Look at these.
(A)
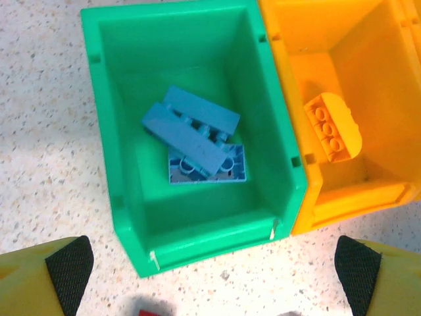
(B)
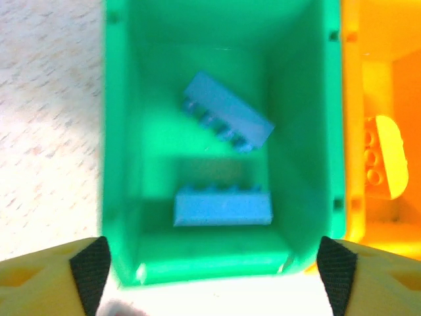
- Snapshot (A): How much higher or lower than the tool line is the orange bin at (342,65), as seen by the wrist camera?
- 3.9 cm up.
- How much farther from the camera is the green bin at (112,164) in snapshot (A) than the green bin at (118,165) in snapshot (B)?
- 3.4 cm.
